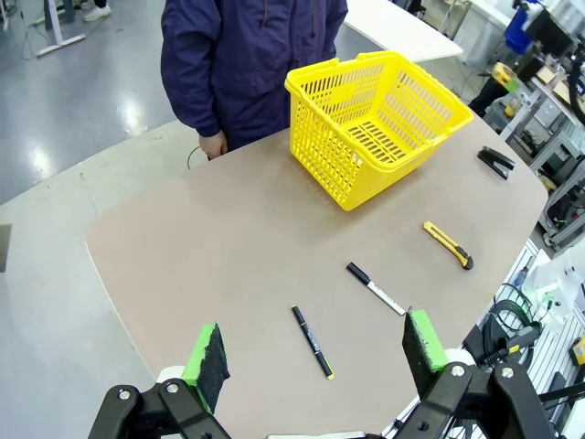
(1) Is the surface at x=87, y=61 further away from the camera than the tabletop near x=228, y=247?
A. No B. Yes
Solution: B
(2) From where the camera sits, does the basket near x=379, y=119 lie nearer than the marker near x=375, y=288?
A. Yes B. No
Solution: B
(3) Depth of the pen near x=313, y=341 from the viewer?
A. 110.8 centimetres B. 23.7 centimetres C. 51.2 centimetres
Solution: C
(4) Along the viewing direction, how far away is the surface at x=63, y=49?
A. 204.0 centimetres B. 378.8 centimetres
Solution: A
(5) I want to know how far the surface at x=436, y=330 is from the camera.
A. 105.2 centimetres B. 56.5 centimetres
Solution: B
